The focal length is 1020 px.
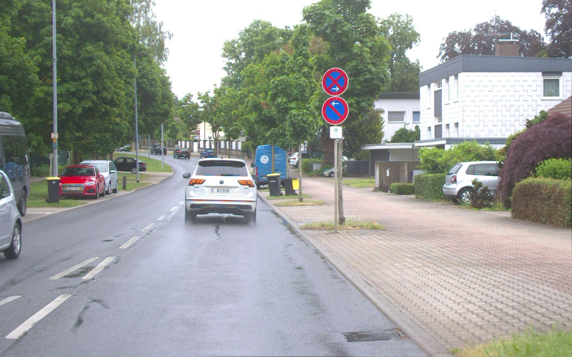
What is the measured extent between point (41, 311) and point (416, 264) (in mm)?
5759

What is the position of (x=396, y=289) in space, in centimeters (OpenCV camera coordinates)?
(127, 129, 1149)

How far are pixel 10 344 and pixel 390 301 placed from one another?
412 centimetres

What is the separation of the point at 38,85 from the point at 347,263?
23756 mm

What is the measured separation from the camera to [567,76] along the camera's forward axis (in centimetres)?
5719

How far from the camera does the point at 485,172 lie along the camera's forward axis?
109ft

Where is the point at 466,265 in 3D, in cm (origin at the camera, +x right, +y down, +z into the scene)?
(250, 124, 1397)

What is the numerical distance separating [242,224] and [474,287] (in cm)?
1265

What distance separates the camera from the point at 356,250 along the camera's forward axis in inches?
658

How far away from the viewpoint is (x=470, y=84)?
5667 centimetres

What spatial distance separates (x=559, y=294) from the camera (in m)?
10.6

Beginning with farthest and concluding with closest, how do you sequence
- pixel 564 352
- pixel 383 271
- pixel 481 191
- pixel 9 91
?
1. pixel 9 91
2. pixel 481 191
3. pixel 383 271
4. pixel 564 352

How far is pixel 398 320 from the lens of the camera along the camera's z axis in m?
9.63

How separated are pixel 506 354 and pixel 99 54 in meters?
37.1

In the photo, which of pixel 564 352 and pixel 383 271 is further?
pixel 383 271

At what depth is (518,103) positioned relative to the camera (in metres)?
56.7

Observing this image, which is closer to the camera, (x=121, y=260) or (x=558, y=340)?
(x=558, y=340)

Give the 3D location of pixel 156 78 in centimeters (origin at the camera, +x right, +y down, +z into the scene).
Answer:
(-937, -708, 7519)

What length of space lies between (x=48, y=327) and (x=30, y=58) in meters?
26.9

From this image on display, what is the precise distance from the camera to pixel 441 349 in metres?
7.96

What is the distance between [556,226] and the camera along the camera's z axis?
21264mm

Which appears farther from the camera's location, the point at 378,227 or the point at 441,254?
the point at 378,227

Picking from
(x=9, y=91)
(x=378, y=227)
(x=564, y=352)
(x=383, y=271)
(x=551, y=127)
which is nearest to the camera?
(x=564, y=352)
